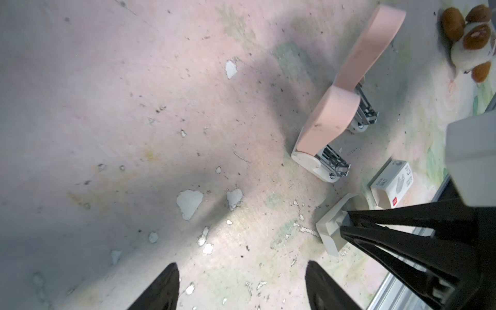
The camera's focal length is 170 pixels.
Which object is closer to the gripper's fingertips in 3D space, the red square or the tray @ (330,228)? tray
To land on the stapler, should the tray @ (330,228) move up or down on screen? up
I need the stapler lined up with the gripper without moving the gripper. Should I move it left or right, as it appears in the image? left
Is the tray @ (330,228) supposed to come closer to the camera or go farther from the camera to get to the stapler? closer
